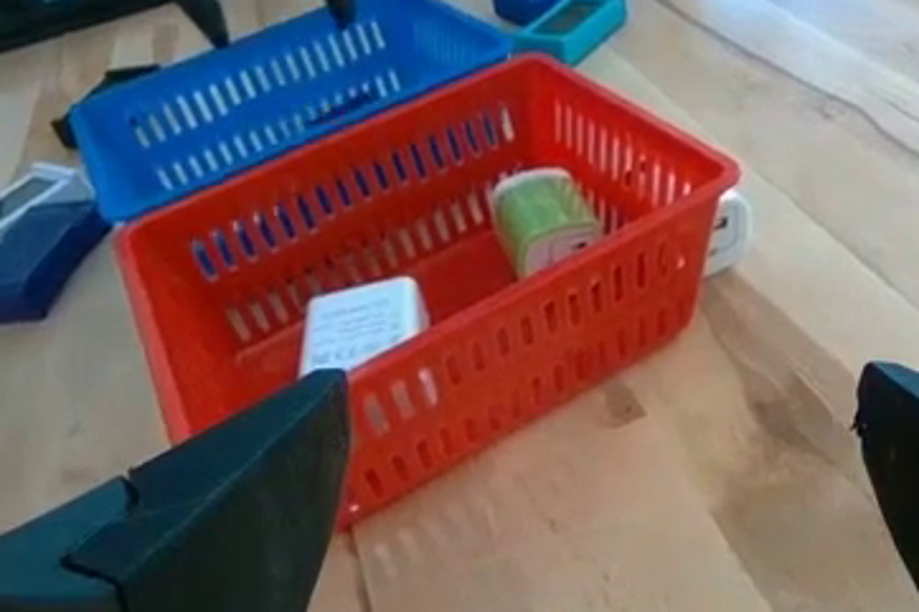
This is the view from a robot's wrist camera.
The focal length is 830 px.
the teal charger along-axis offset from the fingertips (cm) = 35.3
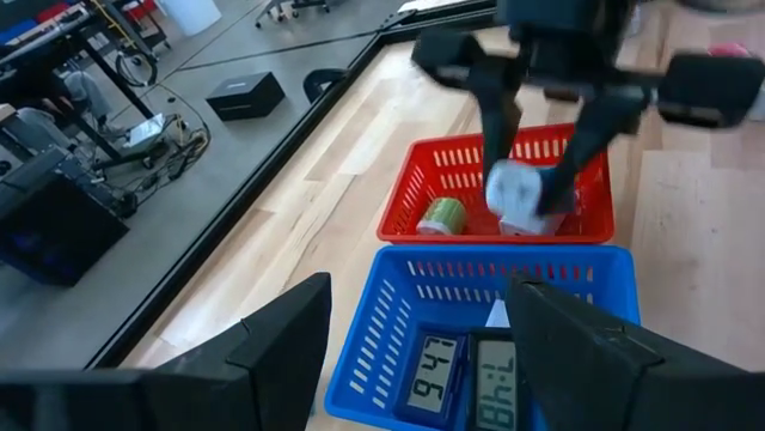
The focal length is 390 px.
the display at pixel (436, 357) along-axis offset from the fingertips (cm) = 10.9
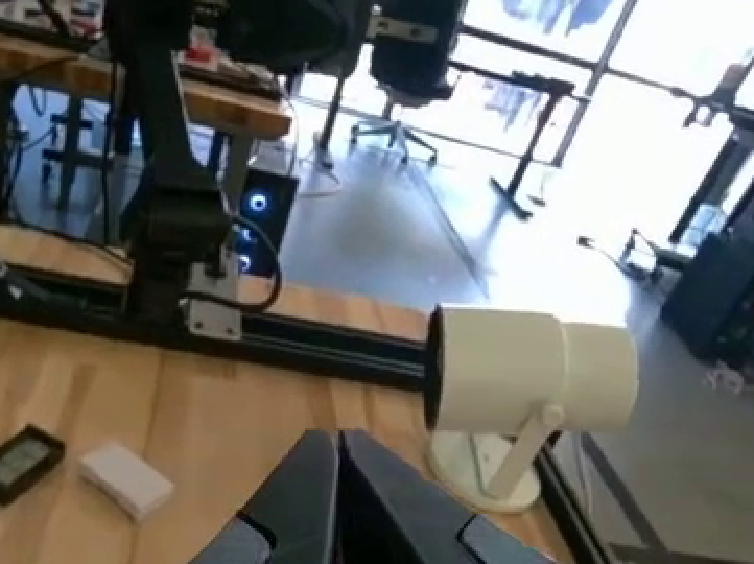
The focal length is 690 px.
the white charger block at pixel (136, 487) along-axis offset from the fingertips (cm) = 32.5
